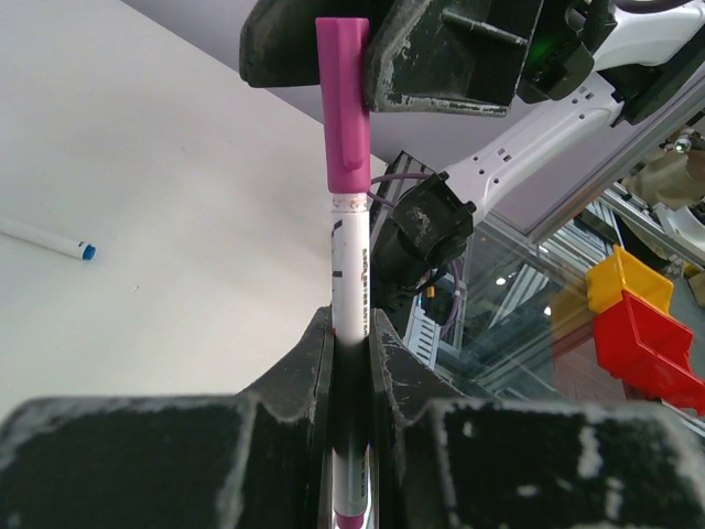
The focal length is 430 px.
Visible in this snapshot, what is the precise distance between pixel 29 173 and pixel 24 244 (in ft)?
0.296

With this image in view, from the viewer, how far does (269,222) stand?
0.534 m

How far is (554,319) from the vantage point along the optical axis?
2.296ft

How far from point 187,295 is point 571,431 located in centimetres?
42.8

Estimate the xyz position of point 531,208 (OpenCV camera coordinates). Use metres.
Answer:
(0.325, -0.105, 0.790)

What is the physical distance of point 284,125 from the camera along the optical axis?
2.230ft

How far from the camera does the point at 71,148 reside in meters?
0.462

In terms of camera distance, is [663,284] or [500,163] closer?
[500,163]

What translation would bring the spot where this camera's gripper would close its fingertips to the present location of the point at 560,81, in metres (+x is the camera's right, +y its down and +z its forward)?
(0.128, -0.132, 0.112)

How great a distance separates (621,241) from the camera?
1.032 m

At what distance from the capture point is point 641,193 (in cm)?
126.4

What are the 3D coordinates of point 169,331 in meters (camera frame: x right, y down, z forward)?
(-0.170, 0.060, 0.390)

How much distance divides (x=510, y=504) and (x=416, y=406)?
4.1 cm

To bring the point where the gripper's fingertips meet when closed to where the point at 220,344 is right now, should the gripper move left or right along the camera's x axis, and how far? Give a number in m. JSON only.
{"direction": "left", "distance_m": 0.126}

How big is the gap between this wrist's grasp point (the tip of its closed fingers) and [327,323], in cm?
2.6

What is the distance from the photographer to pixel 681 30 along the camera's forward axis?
36.5 cm

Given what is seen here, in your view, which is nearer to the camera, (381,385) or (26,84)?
(381,385)

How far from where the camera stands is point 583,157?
27.76 inches

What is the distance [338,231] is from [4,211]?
42.2cm

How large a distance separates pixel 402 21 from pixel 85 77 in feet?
1.961

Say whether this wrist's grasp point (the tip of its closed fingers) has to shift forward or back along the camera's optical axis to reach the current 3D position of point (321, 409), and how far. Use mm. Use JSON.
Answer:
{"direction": "back", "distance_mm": 69}

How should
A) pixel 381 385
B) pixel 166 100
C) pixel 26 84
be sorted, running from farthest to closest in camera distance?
pixel 166 100 → pixel 26 84 → pixel 381 385

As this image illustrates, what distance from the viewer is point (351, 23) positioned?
0.091 meters

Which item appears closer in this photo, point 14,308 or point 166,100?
point 14,308

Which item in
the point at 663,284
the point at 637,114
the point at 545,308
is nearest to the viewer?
the point at 637,114

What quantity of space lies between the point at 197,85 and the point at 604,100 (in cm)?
54.1

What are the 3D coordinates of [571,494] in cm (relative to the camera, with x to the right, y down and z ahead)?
(1.5, 1.6, 3.0)
